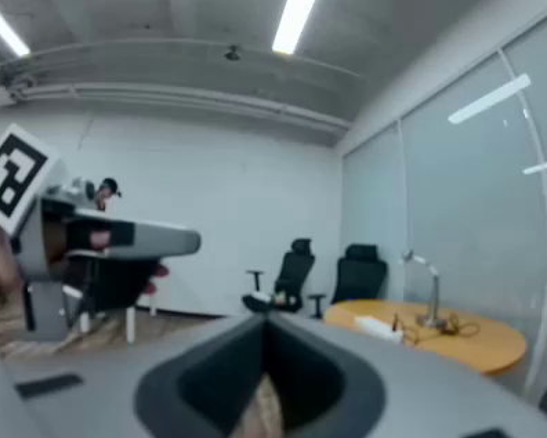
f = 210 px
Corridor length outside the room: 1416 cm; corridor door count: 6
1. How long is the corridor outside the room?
The corridor is 1416 cm long.
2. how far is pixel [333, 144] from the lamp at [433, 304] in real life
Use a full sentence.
In the real scene, the lamp at [433, 304] and pixel [333, 144] are separated by 2.73 m, point to point.
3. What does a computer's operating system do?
It manages the computer's hardware and lets other programs run on it.
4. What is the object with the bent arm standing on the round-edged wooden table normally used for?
Lighting up a desk or table
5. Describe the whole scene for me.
This is an indoor room with a white wall, frosted glass panels on the right and bright strip lights on the ceiling. Two black office chairs stand near a wooden table that has a desk lamp and some cables on it. On the left, a hand holds a grey device with a black and white square marker, and a person in a dark cap is partly visible behind it.
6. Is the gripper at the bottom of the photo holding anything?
No, the gripper doesn't appear to be holding anything.
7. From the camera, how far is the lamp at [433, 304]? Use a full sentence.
The range from the camera to the lamp at [433, 304] is 0.83 m.
